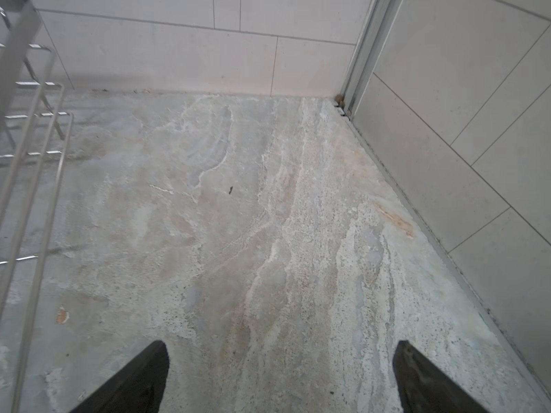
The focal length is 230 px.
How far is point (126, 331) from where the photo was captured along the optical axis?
15.6 centimetres

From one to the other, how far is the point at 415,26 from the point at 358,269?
0.342m

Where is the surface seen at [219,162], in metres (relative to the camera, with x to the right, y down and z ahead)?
(-0.069, -0.049, 0.282)

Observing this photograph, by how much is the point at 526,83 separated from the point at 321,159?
20.7cm

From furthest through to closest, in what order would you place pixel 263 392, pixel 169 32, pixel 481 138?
pixel 169 32 > pixel 481 138 > pixel 263 392

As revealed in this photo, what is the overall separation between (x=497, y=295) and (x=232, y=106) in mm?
411

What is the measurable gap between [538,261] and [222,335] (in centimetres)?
30.9

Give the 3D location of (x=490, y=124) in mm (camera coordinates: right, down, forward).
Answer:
(238, -85, 265)

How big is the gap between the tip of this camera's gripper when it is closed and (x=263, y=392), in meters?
0.082

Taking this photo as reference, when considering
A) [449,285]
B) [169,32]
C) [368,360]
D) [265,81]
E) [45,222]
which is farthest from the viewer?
[265,81]

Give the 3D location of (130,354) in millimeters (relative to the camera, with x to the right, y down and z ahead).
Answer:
(-97, 93, 149)

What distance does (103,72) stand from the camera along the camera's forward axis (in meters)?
0.357

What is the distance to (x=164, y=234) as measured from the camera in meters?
0.209

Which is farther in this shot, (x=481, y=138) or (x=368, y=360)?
(x=481, y=138)

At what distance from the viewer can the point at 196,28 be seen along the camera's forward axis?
35.1 centimetres

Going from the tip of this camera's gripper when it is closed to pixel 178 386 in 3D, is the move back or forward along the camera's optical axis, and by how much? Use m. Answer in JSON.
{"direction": "forward", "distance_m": 0.051}

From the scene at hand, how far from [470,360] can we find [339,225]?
0.489 ft

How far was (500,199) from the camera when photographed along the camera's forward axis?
0.257m

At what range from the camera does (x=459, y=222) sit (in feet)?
0.975

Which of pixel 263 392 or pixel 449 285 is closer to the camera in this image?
pixel 263 392

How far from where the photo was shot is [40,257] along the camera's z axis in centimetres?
17.9

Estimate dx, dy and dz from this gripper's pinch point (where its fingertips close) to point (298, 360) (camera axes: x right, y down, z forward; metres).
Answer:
(0.018, 0.049, 0.072)

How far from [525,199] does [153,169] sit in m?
0.390

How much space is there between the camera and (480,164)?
0.274m

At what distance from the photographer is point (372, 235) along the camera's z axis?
0.248m

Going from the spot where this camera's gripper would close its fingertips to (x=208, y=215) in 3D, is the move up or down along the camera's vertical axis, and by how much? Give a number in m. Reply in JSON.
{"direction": "up", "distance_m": 0.047}

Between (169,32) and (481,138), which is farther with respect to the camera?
(169,32)
